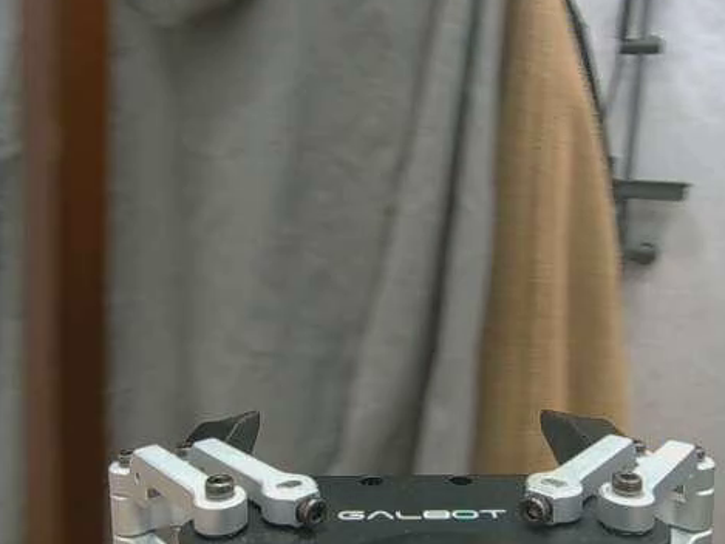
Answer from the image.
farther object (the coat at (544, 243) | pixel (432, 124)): the coat at (544, 243)
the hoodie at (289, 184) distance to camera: 35.1cm
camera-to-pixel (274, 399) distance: 34.5cm
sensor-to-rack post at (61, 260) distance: 34.3cm
